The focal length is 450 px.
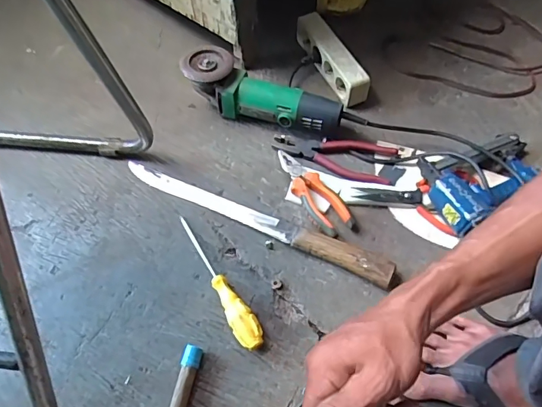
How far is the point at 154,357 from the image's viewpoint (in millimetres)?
567

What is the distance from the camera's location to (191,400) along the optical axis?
541 mm

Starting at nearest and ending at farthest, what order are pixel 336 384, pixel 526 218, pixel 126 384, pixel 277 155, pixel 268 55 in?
pixel 336 384 < pixel 526 218 < pixel 126 384 < pixel 277 155 < pixel 268 55

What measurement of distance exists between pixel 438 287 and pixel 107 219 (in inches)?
19.24

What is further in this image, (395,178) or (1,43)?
(1,43)

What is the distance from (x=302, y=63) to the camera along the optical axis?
814mm

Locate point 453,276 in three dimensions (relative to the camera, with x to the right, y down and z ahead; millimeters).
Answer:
(141, 56, 351)

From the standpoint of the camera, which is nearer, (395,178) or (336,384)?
(336,384)

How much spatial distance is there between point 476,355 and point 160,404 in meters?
0.38

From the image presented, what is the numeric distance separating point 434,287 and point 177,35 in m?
0.71

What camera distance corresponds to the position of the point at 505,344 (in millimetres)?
537

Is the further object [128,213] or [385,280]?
[128,213]

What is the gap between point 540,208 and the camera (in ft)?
1.19

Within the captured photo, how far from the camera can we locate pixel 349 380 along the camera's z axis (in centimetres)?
31.3

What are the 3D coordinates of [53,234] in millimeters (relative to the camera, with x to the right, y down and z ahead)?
(-313, 45, 652)

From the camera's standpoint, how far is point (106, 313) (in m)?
0.59

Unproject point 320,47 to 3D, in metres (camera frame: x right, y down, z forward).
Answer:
(0.086, -0.272, 0.790)

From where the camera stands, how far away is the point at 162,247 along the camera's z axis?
642mm

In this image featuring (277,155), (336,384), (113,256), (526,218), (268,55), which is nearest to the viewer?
(336,384)

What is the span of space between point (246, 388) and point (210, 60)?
48.9 cm

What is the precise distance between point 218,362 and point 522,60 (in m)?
0.76

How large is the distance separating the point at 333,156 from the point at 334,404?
0.48 m

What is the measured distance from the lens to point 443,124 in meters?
0.77
